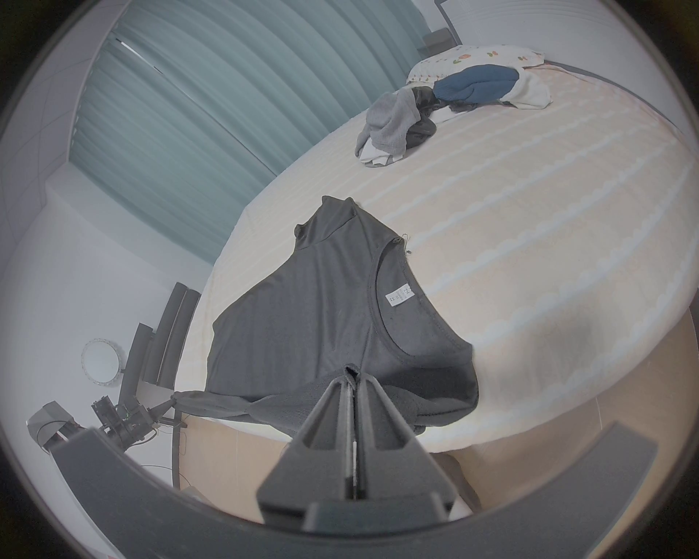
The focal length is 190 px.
- Straight-line distance, the point at x=388, y=194 to the point at x=213, y=145? I need it in inches. Digits only.
= 68.9
- Let me check the distance from the point at x=463, y=131 to the point at x=357, y=276. I need it in inches. Digits only.
= 15.5
- Estimate the camera's range to the point at x=388, y=194. I need it in inches. Digits only.
= 13.4
- How far into the scene is the point at x=331, y=330, counting from the camera? I need it in inches. Digits only.
= 10.2
- I'd like to know which is nearer the camera: the point at x=415, y=364 or the point at x=463, y=131.
= point at x=415, y=364
- Which is farther away in this picture, the point at x=213, y=145 or the point at x=357, y=276?
= point at x=213, y=145
- Give me the depth of the point at x=415, y=181. I need it in inches. Digits only.
= 12.3
